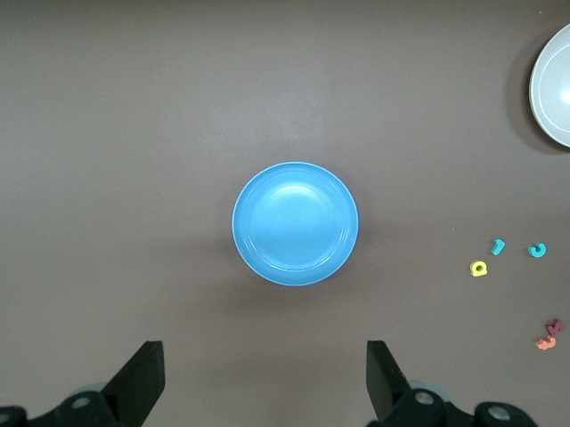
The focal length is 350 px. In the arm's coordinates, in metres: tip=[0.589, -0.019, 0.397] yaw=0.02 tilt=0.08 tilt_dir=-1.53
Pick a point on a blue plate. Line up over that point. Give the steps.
Blue plate: at (296, 213)
Going straight down, the gripper lands at: (281, 215)
Offset right in the picture ≈ 0.024 m
Offset up in the picture ≈ 0.003 m
Picture right, in the arm's axes = (cos(yaw), sin(yaw)) = (cos(0.02), sin(0.02)) = (1.000, 0.020)
Picture up, in the arm's axes = (-sin(yaw), cos(yaw)) = (-0.020, 1.000)
Move = offset right × picture right + offset up × picture up = 0.024 × (1.000, 0.020) + 0.003 × (-0.020, 1.000) = (0.024, 0.003) m
Goal = tip + move = (0.589, -0.019) + (0.024, 0.003) = (0.613, -0.016) m
Distance to move = √(0.024² + 0.003²) = 0.024 m
Lined up to begin with (within 0.02 m)? 0.024 ≥ 0.02, so no
